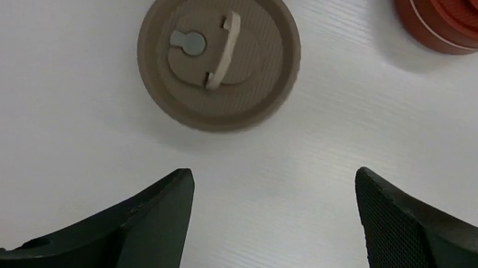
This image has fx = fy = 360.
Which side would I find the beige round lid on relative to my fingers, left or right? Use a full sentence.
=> The beige round lid lies to the gripper's left.
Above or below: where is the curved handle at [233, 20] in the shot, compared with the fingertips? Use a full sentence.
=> In the shot, the curved handle at [233, 20] is above the fingertips.
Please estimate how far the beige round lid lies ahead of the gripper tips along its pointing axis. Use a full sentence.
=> The gripper's remaining advance to be level with the beige round lid is 12.2 cm.
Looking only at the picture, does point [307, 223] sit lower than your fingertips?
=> Yes.
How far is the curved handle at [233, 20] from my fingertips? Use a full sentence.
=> The gap between the jaw tips and the curved handle at [233, 20] is about 12.9 cm.
